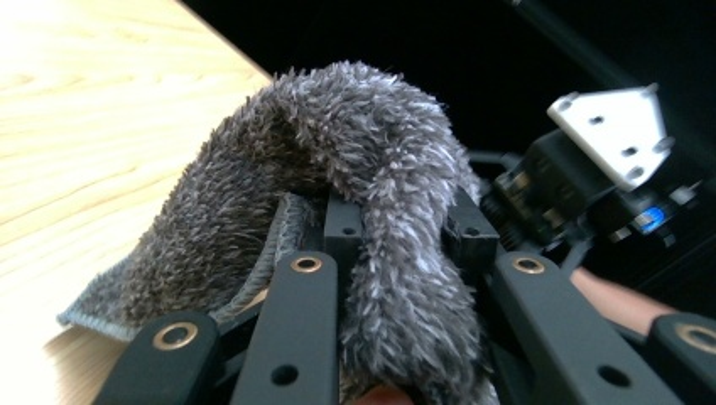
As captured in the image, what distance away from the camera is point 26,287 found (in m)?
0.156

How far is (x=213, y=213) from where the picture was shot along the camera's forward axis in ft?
0.377

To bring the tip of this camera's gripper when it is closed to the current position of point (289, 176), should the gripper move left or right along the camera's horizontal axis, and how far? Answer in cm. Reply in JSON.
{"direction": "left", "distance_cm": 3.0}

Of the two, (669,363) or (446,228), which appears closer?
(669,363)

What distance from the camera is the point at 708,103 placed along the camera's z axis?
32.60 inches

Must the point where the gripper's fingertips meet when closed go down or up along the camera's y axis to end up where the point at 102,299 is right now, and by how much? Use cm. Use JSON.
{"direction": "down", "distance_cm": 3.2}

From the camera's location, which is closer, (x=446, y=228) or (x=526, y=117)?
(x=446, y=228)

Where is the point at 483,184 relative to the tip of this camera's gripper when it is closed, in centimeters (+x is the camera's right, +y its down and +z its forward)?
(6.6, -1.8, 10.6)

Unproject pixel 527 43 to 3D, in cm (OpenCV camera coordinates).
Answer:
(47.4, -44.6, 101.6)

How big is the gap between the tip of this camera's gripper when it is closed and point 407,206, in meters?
0.033

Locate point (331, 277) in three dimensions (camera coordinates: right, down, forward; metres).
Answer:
(-0.005, 0.014, 0.069)

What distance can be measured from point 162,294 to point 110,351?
0.064 meters

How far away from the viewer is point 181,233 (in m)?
0.119

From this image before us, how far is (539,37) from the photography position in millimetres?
1004

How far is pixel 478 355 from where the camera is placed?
69mm

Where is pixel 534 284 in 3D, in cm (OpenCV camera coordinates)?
(3.2, 1.5, 6.7)

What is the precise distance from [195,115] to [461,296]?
0.332 meters

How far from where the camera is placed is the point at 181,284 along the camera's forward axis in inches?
4.72

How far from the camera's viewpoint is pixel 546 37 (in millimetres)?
996

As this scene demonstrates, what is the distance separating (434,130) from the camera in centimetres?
9.4

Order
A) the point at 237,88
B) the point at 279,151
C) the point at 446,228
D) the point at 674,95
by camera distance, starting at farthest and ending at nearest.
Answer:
the point at 674,95, the point at 237,88, the point at 279,151, the point at 446,228

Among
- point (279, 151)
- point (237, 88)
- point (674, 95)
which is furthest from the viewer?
point (674, 95)

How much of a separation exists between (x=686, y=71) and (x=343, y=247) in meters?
1.134

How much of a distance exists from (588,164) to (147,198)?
0.251 m

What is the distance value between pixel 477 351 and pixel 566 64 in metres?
1.166

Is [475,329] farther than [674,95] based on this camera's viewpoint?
No

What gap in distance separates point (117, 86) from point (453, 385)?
1.113 ft
